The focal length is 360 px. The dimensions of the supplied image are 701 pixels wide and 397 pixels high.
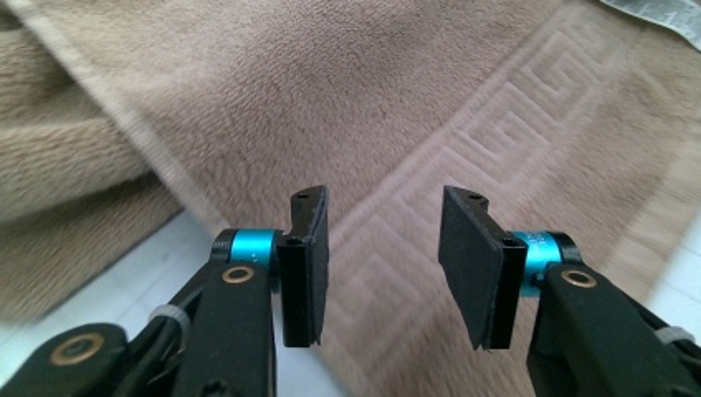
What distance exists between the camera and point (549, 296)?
6.7 cm

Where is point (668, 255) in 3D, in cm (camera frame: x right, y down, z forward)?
(12.2, 2.2, 13.7)

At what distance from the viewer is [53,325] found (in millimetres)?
116

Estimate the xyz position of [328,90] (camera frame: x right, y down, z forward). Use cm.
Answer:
(-1.1, -5.4, 17.7)

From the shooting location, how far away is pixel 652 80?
186 millimetres

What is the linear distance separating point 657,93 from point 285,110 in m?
0.188

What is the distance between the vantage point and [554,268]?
0.234ft

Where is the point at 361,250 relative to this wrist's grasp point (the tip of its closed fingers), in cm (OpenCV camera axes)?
(-0.6, 1.2, 2.2)

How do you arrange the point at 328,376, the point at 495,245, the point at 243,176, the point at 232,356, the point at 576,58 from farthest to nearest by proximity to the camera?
the point at 576,58, the point at 243,176, the point at 328,376, the point at 495,245, the point at 232,356

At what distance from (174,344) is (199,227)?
7.4 centimetres

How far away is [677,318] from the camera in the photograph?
0.393 feet

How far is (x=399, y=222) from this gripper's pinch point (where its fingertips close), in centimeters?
3.0

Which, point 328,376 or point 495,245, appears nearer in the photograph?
point 495,245

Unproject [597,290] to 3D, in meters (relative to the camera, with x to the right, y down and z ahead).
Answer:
(0.045, 0.017, 0.066)

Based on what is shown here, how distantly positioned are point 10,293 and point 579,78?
26.4 centimetres

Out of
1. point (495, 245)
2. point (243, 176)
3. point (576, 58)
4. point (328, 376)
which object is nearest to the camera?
point (495, 245)

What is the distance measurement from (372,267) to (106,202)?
0.110 m

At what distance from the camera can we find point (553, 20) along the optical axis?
0.690 feet

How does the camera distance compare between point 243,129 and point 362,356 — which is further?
point 243,129

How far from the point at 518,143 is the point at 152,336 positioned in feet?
0.520

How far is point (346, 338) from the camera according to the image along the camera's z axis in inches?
4.71

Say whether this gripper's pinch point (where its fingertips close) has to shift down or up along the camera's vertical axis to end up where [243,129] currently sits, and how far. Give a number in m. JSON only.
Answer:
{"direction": "up", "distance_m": 0.038}

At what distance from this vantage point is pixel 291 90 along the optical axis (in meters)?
0.175

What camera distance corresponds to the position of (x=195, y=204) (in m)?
0.132

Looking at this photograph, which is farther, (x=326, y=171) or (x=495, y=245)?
(x=326, y=171)

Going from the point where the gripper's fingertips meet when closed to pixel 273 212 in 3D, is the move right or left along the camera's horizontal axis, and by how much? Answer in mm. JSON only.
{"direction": "left", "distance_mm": 39}
